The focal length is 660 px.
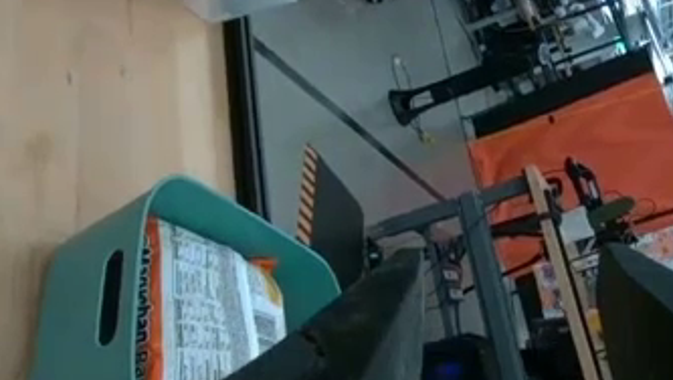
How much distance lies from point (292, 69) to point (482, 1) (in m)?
3.025

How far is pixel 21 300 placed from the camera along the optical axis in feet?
1.187

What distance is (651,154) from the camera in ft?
13.415

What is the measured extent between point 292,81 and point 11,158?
7.874 ft

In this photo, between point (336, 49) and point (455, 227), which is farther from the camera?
point (336, 49)

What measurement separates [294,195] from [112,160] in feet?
6.485

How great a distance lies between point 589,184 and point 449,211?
25.57 inches

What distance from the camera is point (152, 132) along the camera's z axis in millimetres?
493

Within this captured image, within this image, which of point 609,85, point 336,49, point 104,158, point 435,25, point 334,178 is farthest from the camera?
point 435,25

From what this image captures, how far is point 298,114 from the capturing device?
105.74 inches

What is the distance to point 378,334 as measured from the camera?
0.240 feet

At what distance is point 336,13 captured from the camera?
3501 millimetres

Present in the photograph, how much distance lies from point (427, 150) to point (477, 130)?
79.0cm

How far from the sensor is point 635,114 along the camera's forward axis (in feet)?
13.889

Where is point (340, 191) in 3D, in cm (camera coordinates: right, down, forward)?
(2.8, 0.2, 279.5)

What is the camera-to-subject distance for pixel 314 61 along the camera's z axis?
3008 mm

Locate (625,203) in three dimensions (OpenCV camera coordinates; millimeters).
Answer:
(1151, 55, 2470)

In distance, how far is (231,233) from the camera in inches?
16.72

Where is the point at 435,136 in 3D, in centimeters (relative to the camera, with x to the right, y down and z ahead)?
(69.1, -36.9, 446.1)

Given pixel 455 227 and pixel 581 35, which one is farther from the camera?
pixel 581 35

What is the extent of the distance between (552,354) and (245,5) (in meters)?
2.320

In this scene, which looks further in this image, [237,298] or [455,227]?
[455,227]

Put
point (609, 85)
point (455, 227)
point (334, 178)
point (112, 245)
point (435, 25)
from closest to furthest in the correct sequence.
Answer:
point (112, 245) < point (334, 178) < point (455, 227) < point (609, 85) < point (435, 25)
